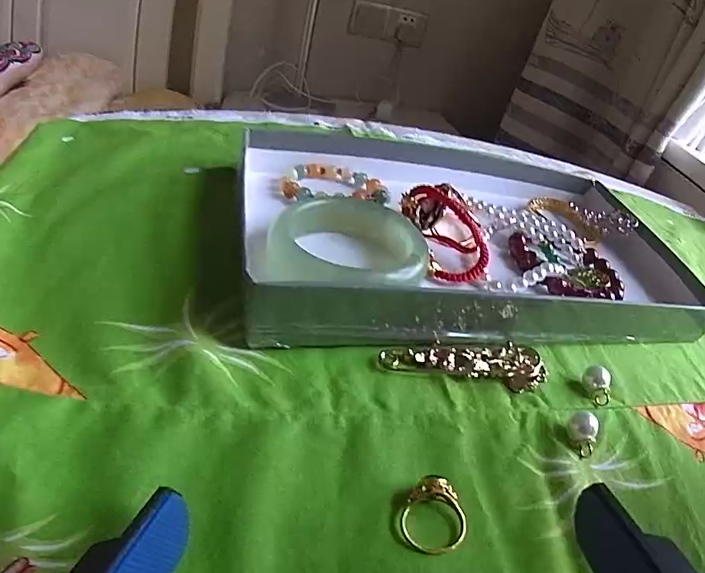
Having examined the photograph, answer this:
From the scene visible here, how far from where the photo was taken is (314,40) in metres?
0.969

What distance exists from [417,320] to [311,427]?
62mm

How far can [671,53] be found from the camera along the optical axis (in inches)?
23.53

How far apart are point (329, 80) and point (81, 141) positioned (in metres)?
0.805

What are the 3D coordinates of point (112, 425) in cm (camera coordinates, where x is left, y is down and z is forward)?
(8.2, 4.4, 14.1)

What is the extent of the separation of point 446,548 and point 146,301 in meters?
0.156

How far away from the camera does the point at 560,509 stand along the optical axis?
145mm

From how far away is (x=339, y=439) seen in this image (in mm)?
156

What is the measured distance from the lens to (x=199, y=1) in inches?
32.50

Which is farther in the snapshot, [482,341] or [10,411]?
[482,341]

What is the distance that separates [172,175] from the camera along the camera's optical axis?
29.0 cm

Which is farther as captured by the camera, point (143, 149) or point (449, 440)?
point (143, 149)

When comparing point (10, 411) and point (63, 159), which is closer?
point (10, 411)

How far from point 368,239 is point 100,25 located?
0.972 m

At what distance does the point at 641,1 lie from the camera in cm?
64.8

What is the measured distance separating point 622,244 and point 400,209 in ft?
0.604

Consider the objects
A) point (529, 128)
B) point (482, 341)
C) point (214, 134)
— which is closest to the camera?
point (482, 341)

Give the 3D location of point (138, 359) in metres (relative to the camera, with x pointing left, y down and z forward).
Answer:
(0.083, 0.025, 0.166)

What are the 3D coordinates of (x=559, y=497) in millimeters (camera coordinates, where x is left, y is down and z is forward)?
(-76, 76, 148)

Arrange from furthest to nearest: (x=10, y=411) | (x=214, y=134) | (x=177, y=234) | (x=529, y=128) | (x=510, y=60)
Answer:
(x=510, y=60)
(x=529, y=128)
(x=214, y=134)
(x=177, y=234)
(x=10, y=411)

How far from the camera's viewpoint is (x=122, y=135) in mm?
341

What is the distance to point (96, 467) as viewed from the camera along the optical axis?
0.416 feet

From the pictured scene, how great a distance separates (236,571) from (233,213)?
19.3 cm
